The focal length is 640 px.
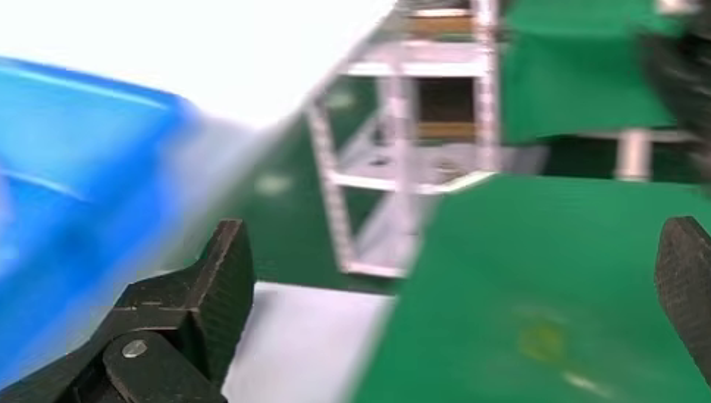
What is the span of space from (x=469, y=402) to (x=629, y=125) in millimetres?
934

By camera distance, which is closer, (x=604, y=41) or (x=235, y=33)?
(x=235, y=33)

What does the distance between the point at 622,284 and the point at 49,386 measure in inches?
23.75

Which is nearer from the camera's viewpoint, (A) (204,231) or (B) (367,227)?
(A) (204,231)

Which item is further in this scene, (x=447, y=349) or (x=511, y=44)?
(x=511, y=44)

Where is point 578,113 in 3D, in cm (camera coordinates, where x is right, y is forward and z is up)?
(46.4, 129.3, 18.2)

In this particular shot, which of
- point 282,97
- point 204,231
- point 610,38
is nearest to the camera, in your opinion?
point 204,231

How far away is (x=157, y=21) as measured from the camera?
0.606 meters

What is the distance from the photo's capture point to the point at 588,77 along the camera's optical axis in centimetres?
124.3

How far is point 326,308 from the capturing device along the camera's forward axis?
0.836m

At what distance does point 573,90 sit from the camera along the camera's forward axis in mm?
1266

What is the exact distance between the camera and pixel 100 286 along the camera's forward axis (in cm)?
30.5

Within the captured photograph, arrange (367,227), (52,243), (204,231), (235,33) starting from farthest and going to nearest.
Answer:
(367,227) → (235,33) → (204,231) → (52,243)

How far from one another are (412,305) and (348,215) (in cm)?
151.8

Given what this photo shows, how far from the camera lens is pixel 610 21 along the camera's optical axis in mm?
1207

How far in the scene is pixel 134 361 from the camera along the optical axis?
4.24 inches

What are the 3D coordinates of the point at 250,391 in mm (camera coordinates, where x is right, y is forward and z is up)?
(-118, 742, -217)

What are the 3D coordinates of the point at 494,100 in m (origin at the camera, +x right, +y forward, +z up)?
(0.307, 1.382, 0.221)

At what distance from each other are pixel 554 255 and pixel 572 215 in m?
0.075

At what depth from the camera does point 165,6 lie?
0.623m

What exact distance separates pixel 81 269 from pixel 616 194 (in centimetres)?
61.9

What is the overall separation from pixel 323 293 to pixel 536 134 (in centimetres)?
69.9

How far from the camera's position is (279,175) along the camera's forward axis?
247.5 centimetres
